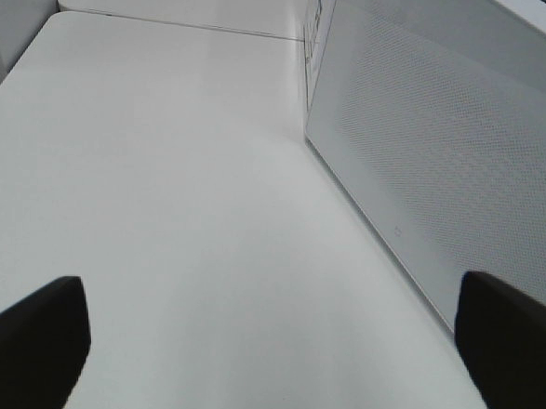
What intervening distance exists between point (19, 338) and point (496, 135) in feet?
0.969

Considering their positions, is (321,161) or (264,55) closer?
(321,161)

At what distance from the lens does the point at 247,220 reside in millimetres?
442

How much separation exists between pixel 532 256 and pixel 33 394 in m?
0.295

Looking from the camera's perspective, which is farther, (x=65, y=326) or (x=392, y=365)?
(x=392, y=365)

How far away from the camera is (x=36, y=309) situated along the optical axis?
0.098 meters

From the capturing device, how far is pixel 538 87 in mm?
268

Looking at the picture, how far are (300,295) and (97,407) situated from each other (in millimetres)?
172

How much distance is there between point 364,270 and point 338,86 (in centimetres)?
17.9

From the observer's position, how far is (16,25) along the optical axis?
568mm

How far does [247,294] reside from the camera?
1.277 feet

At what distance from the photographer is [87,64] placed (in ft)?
1.898

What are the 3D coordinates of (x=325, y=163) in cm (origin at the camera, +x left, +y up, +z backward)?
(-5.8, 4.6, -51.1)

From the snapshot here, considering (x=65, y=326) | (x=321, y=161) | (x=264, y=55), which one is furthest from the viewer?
(x=264, y=55)

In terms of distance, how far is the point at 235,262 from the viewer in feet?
1.343

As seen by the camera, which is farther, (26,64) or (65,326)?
(26,64)

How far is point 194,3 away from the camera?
717mm

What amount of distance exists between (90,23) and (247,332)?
20.05 inches

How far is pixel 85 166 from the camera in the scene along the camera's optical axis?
463 millimetres

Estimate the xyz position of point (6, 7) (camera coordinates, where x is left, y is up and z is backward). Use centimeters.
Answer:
(31.8, 23.4, -54.3)

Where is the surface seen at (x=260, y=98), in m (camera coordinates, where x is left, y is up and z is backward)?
(0.015, 0.133, -0.575)

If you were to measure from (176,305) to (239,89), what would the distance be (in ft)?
1.021

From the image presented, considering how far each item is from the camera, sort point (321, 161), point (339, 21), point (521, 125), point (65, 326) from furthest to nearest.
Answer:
1. point (321, 161)
2. point (339, 21)
3. point (521, 125)
4. point (65, 326)
